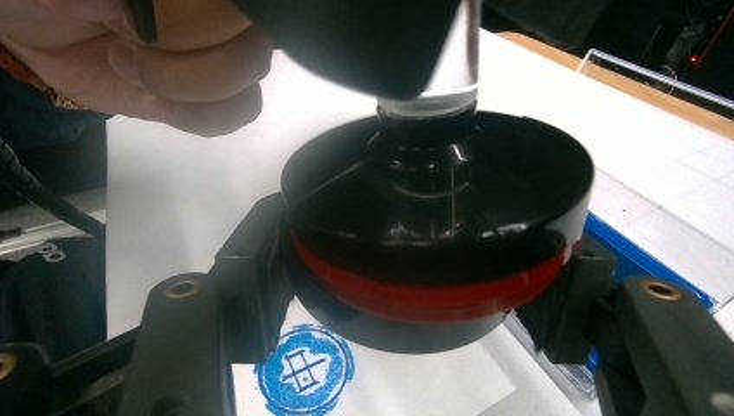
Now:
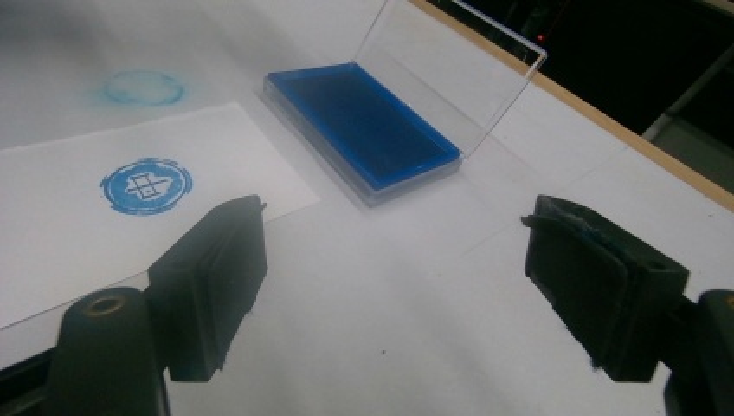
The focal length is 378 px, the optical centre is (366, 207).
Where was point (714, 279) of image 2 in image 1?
out of view
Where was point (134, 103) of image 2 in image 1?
hidden
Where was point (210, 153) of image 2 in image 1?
hidden
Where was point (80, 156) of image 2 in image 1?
hidden
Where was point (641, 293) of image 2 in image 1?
on the gripper
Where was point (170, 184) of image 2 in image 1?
[329, 366]
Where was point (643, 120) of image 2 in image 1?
out of view
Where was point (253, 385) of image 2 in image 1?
out of view
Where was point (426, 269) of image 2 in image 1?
out of view
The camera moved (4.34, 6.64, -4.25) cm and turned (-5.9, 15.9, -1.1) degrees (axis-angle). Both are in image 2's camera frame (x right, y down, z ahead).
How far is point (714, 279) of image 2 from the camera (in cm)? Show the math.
Same point in image 1: out of view, so can't triangulate
Depth by eye: about 26.7 cm
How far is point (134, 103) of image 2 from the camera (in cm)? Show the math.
Same point in image 1: hidden, so can't triangulate
Depth by eye: about 24.7 cm
